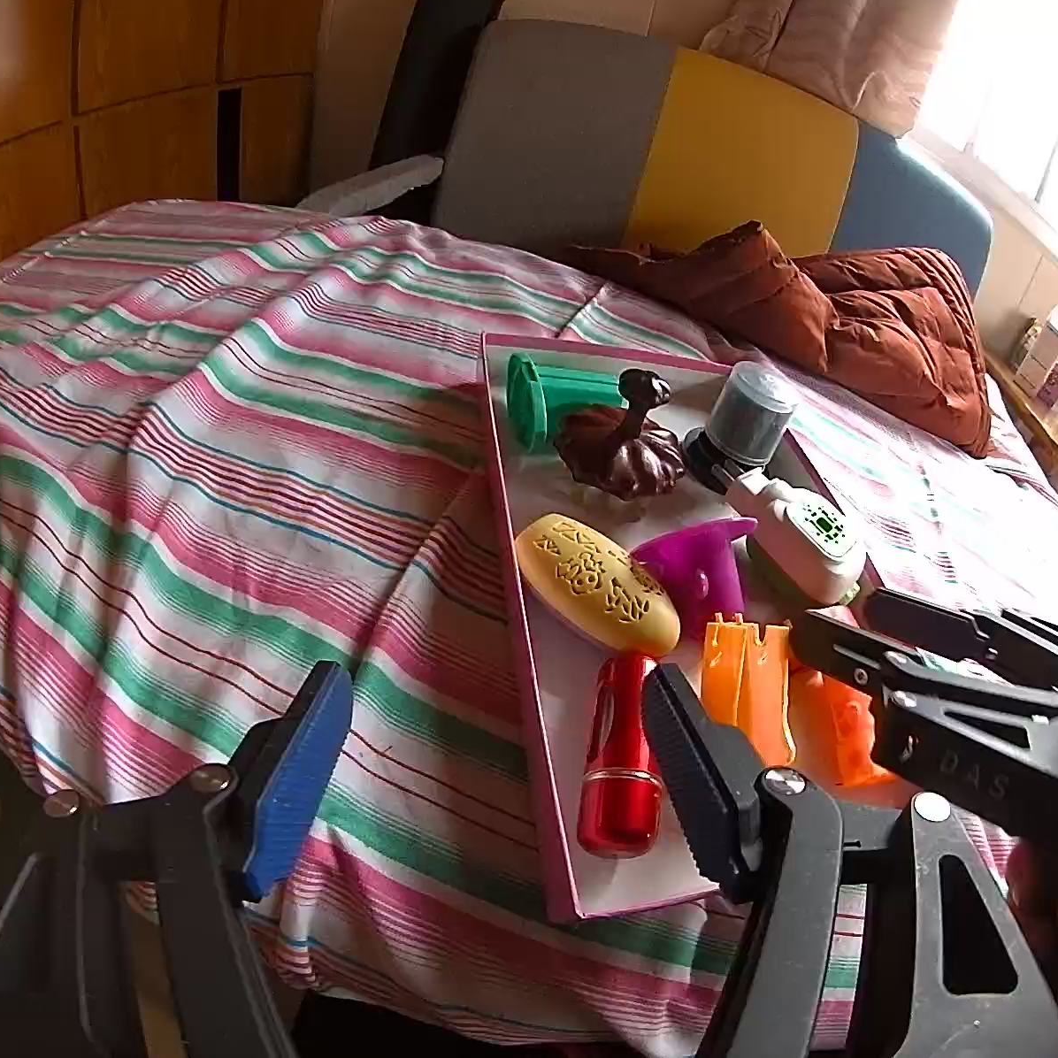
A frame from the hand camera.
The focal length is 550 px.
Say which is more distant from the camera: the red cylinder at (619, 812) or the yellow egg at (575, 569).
the yellow egg
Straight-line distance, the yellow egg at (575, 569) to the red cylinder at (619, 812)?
9.0 cm
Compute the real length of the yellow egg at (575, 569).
7.4 cm
